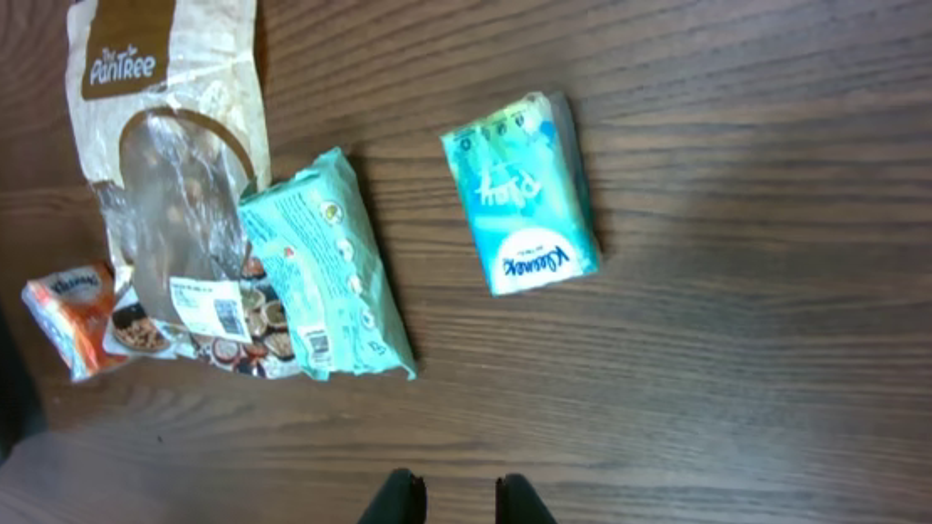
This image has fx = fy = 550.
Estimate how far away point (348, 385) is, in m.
0.336
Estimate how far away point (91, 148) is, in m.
0.308
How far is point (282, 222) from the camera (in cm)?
27.2
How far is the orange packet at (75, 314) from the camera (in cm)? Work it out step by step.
Actual span ≈ 7.5 cm
Endpoints: (63, 273), (93, 374)
Span in pixels = √((93 - 63)² + (374 - 273)²) = 105 px
Distance = focal length × actual span / span in pixels = 550 × 7.5 / 105 = 39.3 cm
